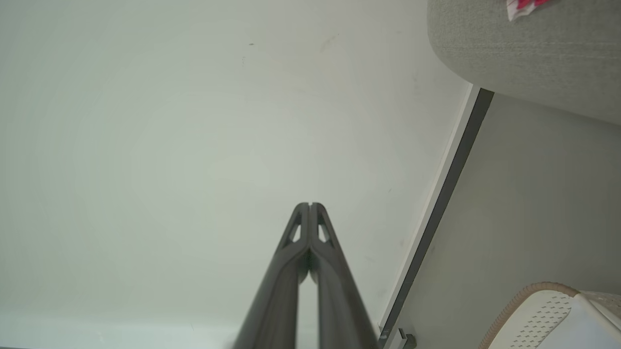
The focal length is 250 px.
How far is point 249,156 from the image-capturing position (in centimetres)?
64.6

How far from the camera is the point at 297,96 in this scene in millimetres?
590

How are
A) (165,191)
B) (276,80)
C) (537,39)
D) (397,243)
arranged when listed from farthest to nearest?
1. (397,243)
2. (165,191)
3. (276,80)
4. (537,39)

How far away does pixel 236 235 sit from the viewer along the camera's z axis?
0.754 metres

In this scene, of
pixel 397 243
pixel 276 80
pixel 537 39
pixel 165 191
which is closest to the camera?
pixel 537 39

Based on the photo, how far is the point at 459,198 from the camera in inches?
27.88

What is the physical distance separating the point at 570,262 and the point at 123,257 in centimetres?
113.8

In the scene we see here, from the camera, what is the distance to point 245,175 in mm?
670

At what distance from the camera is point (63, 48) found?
50.6cm

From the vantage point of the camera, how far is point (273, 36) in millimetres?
535

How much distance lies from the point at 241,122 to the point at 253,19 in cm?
21.6

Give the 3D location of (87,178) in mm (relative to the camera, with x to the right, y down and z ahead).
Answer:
(-595, 10, 629)

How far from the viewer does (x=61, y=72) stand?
0.525 m

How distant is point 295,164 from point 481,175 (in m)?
0.496

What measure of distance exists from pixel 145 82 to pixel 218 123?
0.173 meters

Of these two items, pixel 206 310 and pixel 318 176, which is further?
pixel 206 310

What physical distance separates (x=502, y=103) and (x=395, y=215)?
1.310 ft

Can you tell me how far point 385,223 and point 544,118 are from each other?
0.462 metres

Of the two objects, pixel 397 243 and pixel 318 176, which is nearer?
pixel 318 176

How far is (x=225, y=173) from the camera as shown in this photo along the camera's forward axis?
0.663 m

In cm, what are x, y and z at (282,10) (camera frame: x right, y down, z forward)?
(-5.9, -33.4, 51.5)

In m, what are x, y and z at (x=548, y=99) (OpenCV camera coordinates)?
(0.226, -0.072, 0.227)

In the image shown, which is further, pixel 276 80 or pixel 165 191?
pixel 165 191
